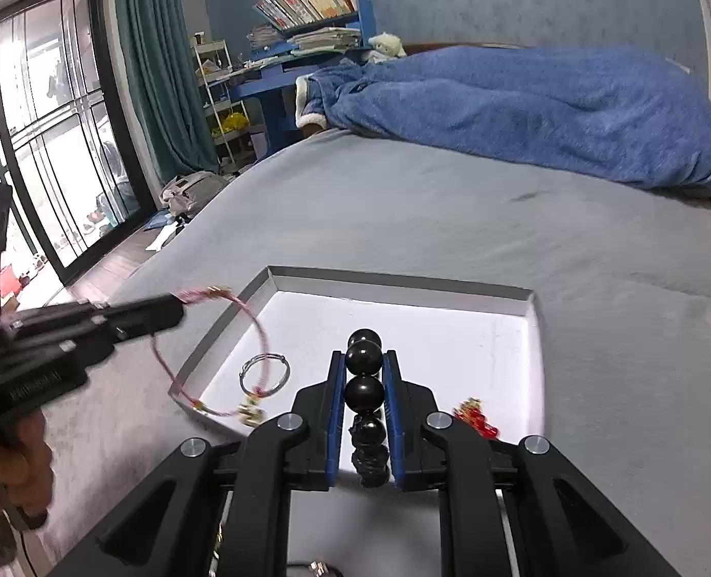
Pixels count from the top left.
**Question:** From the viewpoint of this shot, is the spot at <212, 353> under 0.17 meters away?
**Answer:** No.

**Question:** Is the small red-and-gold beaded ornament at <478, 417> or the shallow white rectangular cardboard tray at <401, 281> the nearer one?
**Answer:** The small red-and-gold beaded ornament.

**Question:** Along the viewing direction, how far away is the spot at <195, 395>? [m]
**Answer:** 0.258 meters.

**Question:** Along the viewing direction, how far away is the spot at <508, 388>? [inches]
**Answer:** 9.0 inches.

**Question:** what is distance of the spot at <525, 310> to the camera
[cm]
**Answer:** 27.3 centimeters.

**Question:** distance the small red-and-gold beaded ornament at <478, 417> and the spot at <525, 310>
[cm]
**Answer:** 12.5 centimeters.

